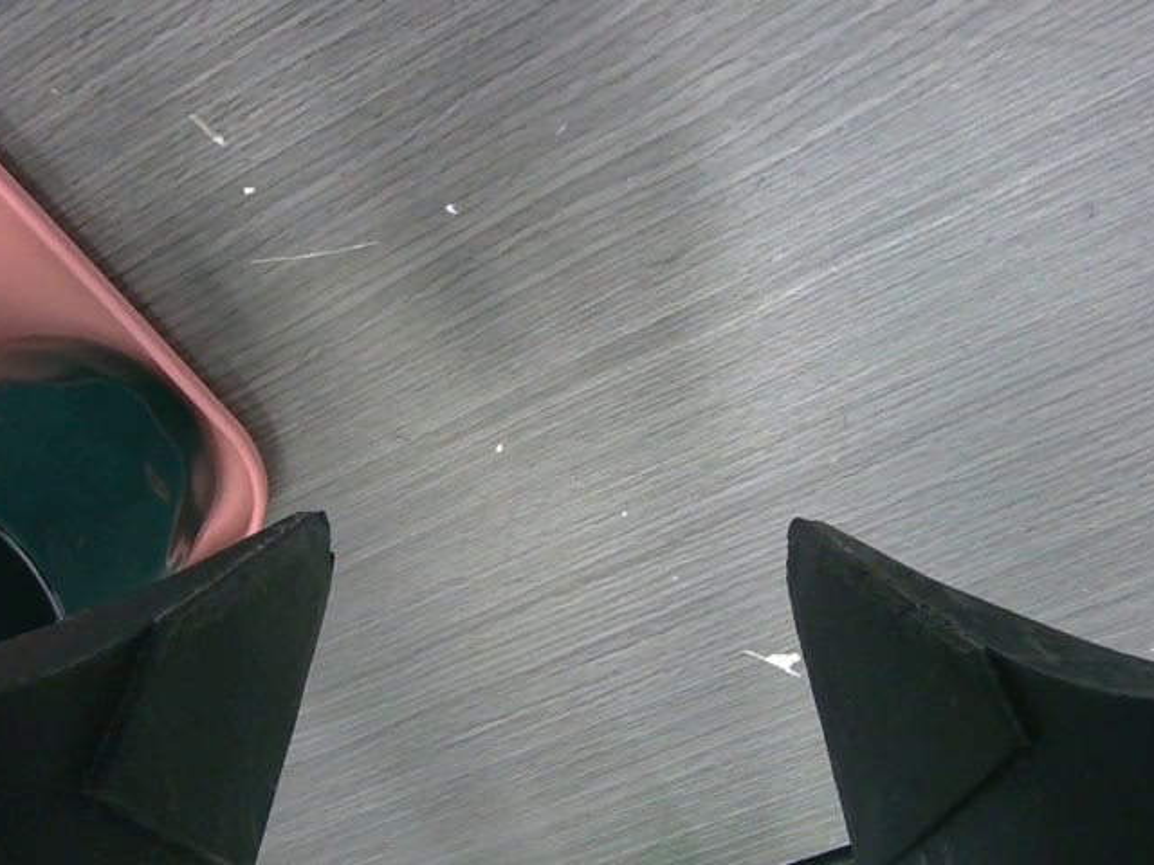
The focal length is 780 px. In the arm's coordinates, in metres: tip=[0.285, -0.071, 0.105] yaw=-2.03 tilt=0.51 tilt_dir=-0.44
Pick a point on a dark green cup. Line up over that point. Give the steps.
Dark green cup: pixel (9, 473)
Where the gripper would land: (564, 387)
Gap right in the picture: about -0.118 m
Gap up in the picture: about 0.003 m
Picture right, in the arm's axes = (cos(yaw), sin(yaw)) = (cos(-2.03), sin(-2.03)) = (-0.443, -0.896)
Picture up, in the arm's axes = (-sin(yaw), cos(yaw)) = (0.896, -0.443)
Move = gap right * picture right + gap up * picture up = -0.118 * (-0.443, -0.896) + 0.003 * (0.896, -0.443) = (0.055, 0.104) m
Target = tip + move = (0.285, -0.071) + (0.055, 0.104) = (0.340, 0.033) m
Distance to move = sqrt(0.055^2 + 0.104^2) = 0.118 m
Already lined up (within 0.02 m)? 0.118 >= 0.02, so no
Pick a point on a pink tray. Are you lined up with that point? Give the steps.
Pink tray: pixel (9, 283)
Where the gripper would land: (564, 387)
Gap right in the picture: about -0.160 m
Gap up in the picture: about 0.031 m
Picture right, in the arm's axes = (cos(yaw), sin(yaw)) = (cos(-2.03), sin(-2.03)) = (-0.443, -0.896)
Picture up, in the arm's axes = (-sin(yaw), cos(yaw)) = (0.896, -0.443)
Move = gap right * picture right + gap up * picture up = -0.160 * (-0.443, -0.896) + 0.031 * (0.896, -0.443) = (0.099, 0.130) m
Target = tip + move = (0.285, -0.071) + (0.099, 0.130) = (0.384, 0.059) m
Distance to move = sqrt(0.099^2 + 0.130^2) = 0.163 m
Lined up (within 0.02 m)? 0.163 >= 0.02, so no
